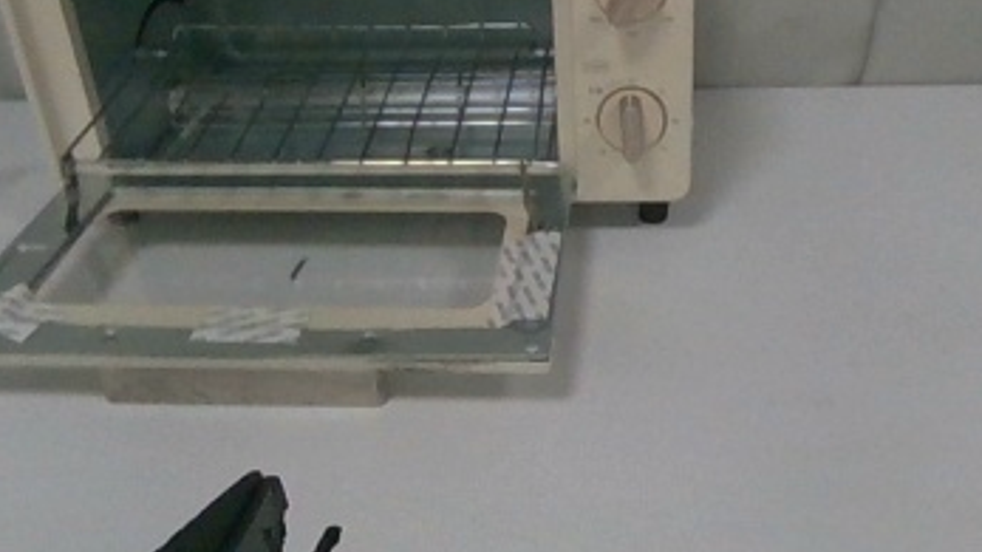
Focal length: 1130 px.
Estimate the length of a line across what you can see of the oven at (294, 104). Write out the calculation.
Actual size: about 34.7 cm
Edge pixels: (32, 104), (689, 104)
Size in pixels = 689 - 32 = 657 px
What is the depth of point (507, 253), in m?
0.550
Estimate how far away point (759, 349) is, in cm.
56.7
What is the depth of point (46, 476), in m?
0.480
